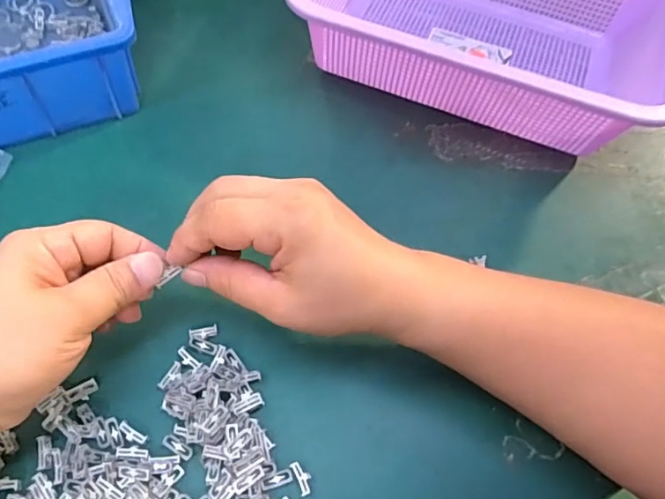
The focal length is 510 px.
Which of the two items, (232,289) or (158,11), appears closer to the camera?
(232,289)

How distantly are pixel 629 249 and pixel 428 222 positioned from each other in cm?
13.0

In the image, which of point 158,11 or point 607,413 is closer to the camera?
point 607,413

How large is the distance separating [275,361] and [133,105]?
0.216 m

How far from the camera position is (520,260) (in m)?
0.345

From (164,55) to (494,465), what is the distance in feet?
1.204

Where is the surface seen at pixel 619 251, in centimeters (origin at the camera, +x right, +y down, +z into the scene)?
(18.4, 0.1, 35.4)

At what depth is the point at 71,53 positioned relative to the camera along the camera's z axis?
0.974 ft

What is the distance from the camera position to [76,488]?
0.240 metres

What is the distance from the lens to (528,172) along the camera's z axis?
37.7 centimetres

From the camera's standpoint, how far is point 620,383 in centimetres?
24.0

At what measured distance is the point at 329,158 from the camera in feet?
1.216

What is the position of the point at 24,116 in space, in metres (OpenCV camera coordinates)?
(-0.209, -0.090, 0.326)

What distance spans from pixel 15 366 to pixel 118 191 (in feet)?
0.560

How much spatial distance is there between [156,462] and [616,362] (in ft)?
0.727

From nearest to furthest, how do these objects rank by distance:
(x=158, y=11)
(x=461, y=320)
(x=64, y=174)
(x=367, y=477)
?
(x=461, y=320) < (x=367, y=477) < (x=64, y=174) < (x=158, y=11)

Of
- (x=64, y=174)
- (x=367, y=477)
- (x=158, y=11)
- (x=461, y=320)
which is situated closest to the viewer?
(x=461, y=320)

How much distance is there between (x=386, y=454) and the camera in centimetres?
27.5

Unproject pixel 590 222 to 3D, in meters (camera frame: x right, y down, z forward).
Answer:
(0.170, -0.018, 0.362)

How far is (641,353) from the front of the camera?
243 millimetres

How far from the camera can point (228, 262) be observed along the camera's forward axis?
244 mm

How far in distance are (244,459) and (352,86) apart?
0.921 feet
